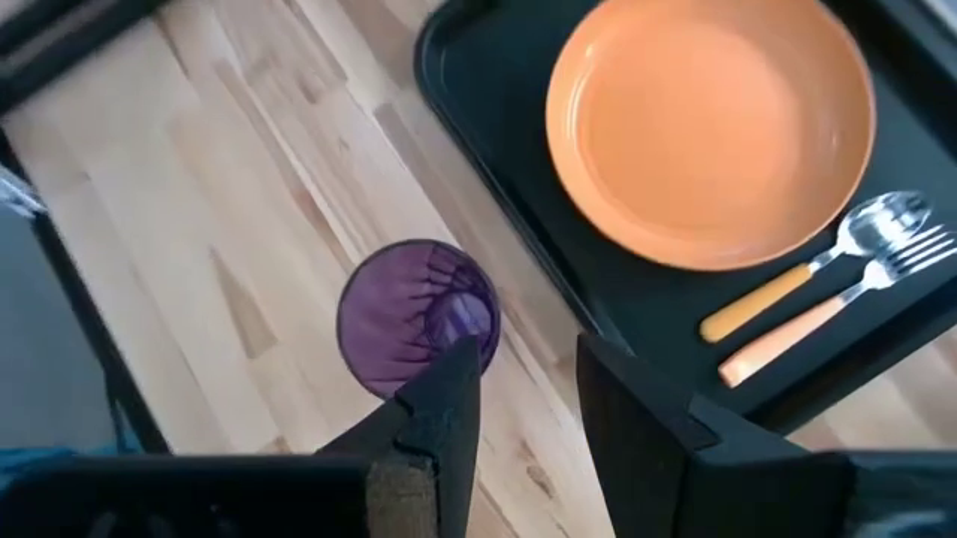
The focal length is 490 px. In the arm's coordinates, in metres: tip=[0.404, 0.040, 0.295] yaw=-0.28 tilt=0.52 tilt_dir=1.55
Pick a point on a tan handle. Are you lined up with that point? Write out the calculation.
Tan handle: pixel (739, 313)
Going straight down, the gripper lands at: (553, 342)
Error right in the picture ~ 0.148 m
Error up in the picture ~ 0.023 m
Picture right, in the arm's axes = (cos(yaw), sin(yaw)) = (cos(-0.28), sin(-0.28)) = (0.961, -0.276)
Picture up, in the arm's axes = (-sin(yaw), cos(yaw)) = (0.276, 0.961)
Move = error right * picture right + error up * picture up = 0.148 * (0.961, -0.276) + 0.023 * (0.276, 0.961) = (0.149, -0.019) m
New position = tip + move = (0.404, 0.040) + (0.149, -0.019) = (0.553, 0.021) m
Distance to move = sqrt(0.149**2 + (-0.019)**2) = 0.150 m
Lined up (within 0.02 m)? 0.150 >= 0.02, so no
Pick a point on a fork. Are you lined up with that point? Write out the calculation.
Fork: pixel (929, 247)
Going straight down, the gripper lands at: (553, 342)
Error right in the picture ~ 0.295 m
Error up in the picture ~ 0.073 m
Picture right, in the arm's axes = (cos(yaw), sin(yaw)) = (cos(-0.28), sin(-0.28)) = (0.961, -0.276)
Picture up, in the arm's axes = (-sin(yaw), cos(yaw)) = (0.276, 0.961)
Move = error right * picture right + error up * picture up = 0.295 * (0.961, -0.276) + 0.073 * (0.276, 0.961) = (0.304, -0.011) m
New position = tip + move = (0.404, 0.040) + (0.304, -0.011) = (0.708, 0.029) m
Distance to move = sqrt(0.304**2 + (-0.011)**2) = 0.304 m
Lined up (within 0.02 m)? 0.304 >= 0.02, so no
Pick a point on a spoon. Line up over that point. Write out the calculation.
Spoon: pixel (882, 223)
Going straight down, the gripper lands at: (553, 342)
Error right in the picture ~ 0.261 m
Error up in the picture ~ 0.093 m
Picture right, in the arm's axes = (cos(yaw), sin(yaw)) = (cos(-0.28), sin(-0.28)) = (0.961, -0.276)
Picture up, in the arm's axes = (-sin(yaw), cos(yaw)) = (0.276, 0.961)
Move = error right * picture right + error up * picture up = 0.261 * (0.961, -0.276) + 0.093 * (0.276, 0.961) = (0.276, 0.017) m
New position = tip + move = (0.404, 0.040) + (0.276, 0.017) = (0.680, 0.057) m
Distance to move = sqrt(0.276**2 + 0.017**2) = 0.277 m
Lined up already (within 0.02 m)? 0.277 >= 0.02, so no
